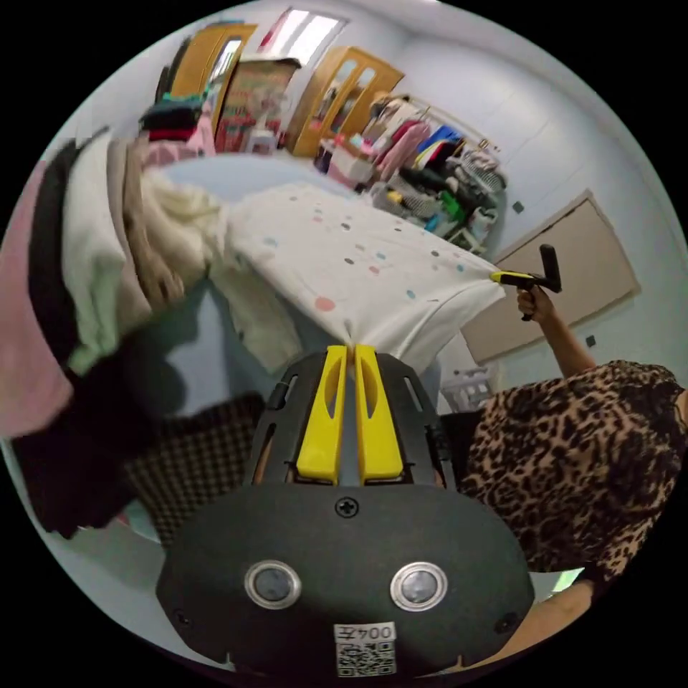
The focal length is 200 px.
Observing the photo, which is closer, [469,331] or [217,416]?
[217,416]

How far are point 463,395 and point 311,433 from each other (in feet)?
7.993

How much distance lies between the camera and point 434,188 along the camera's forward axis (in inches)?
52.20

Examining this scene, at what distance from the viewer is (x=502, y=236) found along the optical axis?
1653mm

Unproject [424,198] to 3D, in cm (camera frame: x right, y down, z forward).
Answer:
(65.5, -127.8, 134.2)

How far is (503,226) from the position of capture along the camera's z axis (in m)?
1.592

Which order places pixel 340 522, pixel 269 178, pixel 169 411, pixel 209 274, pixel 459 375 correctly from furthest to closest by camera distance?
pixel 459 375, pixel 269 178, pixel 209 274, pixel 169 411, pixel 340 522

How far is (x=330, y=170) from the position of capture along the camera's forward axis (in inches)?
83.65

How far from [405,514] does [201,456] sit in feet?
1.035

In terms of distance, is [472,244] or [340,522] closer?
[340,522]

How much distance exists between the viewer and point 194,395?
0.324 m

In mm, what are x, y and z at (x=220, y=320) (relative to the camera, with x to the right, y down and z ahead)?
(-281, -66, 395)

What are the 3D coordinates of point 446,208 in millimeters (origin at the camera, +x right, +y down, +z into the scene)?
(968, -1367, 1532)

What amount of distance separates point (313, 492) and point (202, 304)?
486 millimetres

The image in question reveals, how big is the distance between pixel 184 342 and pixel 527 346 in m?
2.704

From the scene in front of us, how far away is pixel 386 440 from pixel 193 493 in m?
0.343

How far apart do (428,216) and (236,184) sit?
169.1 cm

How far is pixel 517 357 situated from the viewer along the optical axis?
5.980 ft

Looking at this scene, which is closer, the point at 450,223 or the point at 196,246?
the point at 196,246

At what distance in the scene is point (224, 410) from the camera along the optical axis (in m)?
0.290

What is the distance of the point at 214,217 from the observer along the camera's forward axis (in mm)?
398

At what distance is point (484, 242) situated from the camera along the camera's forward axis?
5.930ft

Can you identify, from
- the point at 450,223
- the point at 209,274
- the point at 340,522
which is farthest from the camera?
the point at 450,223
